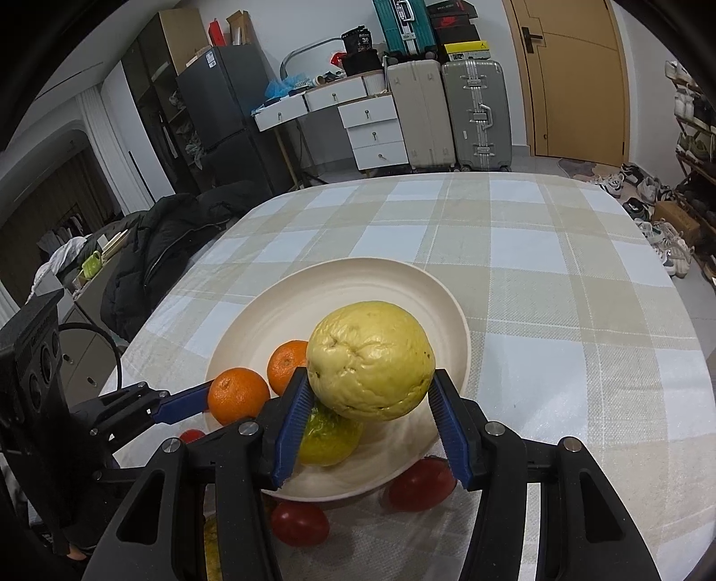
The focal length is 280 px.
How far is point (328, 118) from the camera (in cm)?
193.0
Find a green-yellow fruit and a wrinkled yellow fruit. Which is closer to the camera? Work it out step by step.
Green-yellow fruit: at (331, 436), depth ≈ 13.0 cm
Wrinkled yellow fruit: at (369, 355), depth ≈ 10.2 cm
Compare the depths: 10.2 < 13.0
Answer: wrinkled yellow fruit
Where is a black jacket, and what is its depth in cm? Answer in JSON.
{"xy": [162, 242], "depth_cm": 67.1}
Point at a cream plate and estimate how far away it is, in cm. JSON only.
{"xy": [287, 311], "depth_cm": 27.1}
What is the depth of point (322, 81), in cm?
153.4
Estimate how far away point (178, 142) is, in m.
2.018
